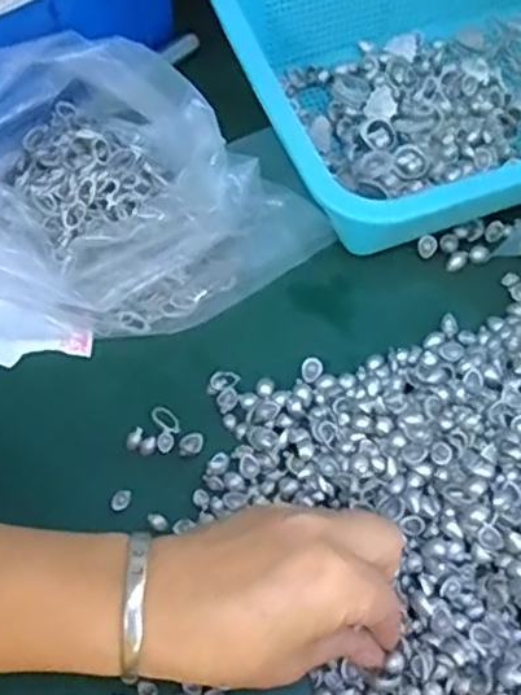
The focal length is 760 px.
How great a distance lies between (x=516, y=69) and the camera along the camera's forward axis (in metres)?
0.481

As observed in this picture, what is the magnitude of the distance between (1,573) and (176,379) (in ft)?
0.498

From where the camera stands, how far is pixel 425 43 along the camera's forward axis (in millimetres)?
490

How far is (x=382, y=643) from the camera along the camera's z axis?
1.026 feet

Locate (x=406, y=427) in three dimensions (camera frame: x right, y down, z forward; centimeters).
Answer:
(7.0, 3.9, 36.1)

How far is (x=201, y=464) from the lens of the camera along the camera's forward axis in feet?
1.211

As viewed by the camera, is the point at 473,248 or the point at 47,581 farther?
the point at 473,248

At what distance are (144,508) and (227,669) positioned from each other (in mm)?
113

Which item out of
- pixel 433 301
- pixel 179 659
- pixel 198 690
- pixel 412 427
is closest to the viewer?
pixel 179 659

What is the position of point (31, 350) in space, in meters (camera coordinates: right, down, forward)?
(-0.119, 0.003, 0.406)

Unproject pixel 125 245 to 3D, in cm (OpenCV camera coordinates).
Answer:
(-6.7, -4.9, 39.3)

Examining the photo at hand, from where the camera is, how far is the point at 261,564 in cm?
27.0

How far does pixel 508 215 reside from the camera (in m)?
0.436

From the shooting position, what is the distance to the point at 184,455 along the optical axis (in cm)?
37.1

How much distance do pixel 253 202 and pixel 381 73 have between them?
124 millimetres

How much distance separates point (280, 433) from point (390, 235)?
0.131 meters

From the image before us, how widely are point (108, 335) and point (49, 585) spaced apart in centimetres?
16.8

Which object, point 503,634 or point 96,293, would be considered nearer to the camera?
point 503,634

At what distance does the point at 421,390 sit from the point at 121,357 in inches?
6.17

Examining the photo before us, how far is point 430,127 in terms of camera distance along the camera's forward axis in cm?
46.1

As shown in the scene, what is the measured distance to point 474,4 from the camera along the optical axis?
1.633 ft

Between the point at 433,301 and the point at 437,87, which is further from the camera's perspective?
the point at 437,87

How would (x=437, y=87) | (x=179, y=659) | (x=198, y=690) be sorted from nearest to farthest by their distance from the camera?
(x=179, y=659), (x=198, y=690), (x=437, y=87)
